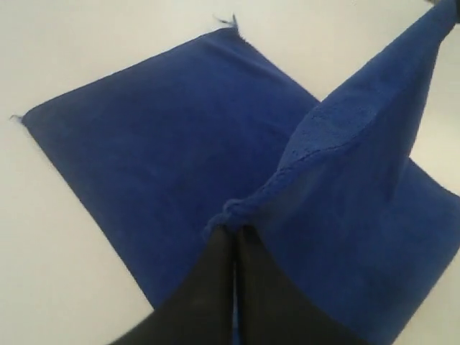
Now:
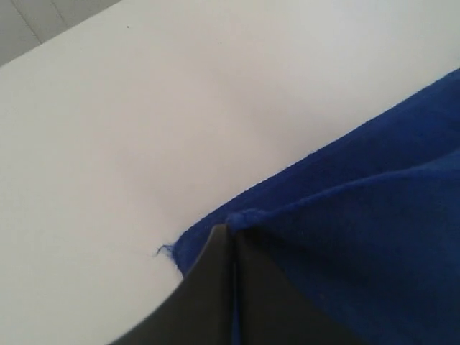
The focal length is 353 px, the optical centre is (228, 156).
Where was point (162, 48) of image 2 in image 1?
[20, 11]
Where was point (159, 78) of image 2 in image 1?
[16, 29]
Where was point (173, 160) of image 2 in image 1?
[24, 73]
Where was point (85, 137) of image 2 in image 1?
out of view
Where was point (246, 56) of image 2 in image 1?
[80, 18]
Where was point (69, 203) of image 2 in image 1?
out of view
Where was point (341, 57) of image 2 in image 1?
[140, 22]
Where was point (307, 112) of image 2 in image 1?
[115, 49]
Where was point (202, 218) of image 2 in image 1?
[41, 101]
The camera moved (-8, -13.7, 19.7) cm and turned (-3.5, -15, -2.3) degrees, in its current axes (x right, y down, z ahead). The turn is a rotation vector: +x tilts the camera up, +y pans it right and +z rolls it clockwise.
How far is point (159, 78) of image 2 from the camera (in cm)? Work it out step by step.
Match in image 1: (16, 29)
Lens distortion: small
With the camera's turn undone = (16, 29) rotated by (3.5, 15, 2.3) degrees = (129, 13)
Shift in y = 13 - 78 = -65 px
Pixels from centre = 13 - 156 = -143 px
Depth = (focal length * move down - pixels from centre * move ahead) / shift = (353 * (-13.7) - (-143) * 19.7) / (-65) = (-4836.1 - (-2817.1)) / (-65) = -2019 / (-65) = 31.1 cm
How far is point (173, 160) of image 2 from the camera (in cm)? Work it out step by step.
Match in image 1: (24, 73)
Lens distortion: small
With the camera's turn undone = (24, 73) rotated by (3.5, 15, 2.3) degrees = (135, 54)
Shift in y = 54 - 160 = -106 px
Pixels from centre = 54 - 156 = -102 px
Depth = (focal length * move down - pixels from centre * move ahead) / shift = (353 * (-13.7) - (-102) * 19.7) / (-106) = (-4836.1 - (-2009.4)) / (-106) = -2826.7 / (-106) = 26.7 cm
